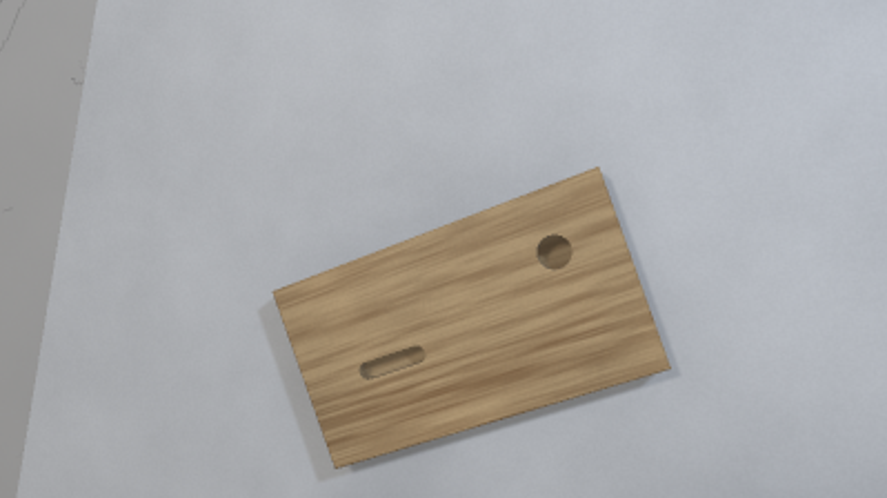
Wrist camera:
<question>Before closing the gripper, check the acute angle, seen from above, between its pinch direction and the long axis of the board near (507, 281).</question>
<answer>21°</answer>
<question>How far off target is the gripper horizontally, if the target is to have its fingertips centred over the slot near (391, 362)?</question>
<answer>1.2 inches</answer>
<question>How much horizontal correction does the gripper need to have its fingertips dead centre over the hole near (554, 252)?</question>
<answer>2.0 inches</answer>
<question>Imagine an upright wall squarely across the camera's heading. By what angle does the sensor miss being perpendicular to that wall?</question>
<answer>11°</answer>
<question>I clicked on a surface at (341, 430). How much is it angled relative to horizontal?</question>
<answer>0°</answer>
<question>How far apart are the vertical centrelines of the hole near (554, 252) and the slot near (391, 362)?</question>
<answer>1.9 inches</answer>
